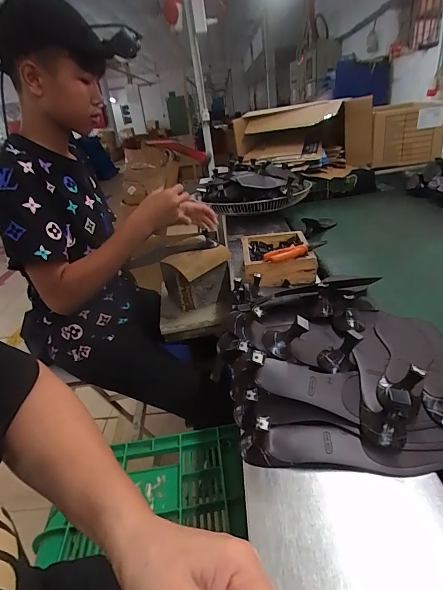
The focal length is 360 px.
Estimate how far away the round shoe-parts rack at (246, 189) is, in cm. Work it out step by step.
Opposite edges: (196, 189), (311, 189)
True span ≈ 41.0 cm
Span in pixels = 311 − 196 = 115 px
Distance = focal length × true span ÷ span in pixels = 360 × 41.0 ÷ 115 = 128.3 cm
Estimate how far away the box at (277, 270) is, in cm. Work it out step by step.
Opposite edges: (243, 259), (317, 259)
True span ≈ 17.0 cm
Span in pixels = 317 − 243 = 74 px
Distance = focal length × true span ÷ span in pixels = 360 × 17.0 ÷ 74 = 82.7 cm
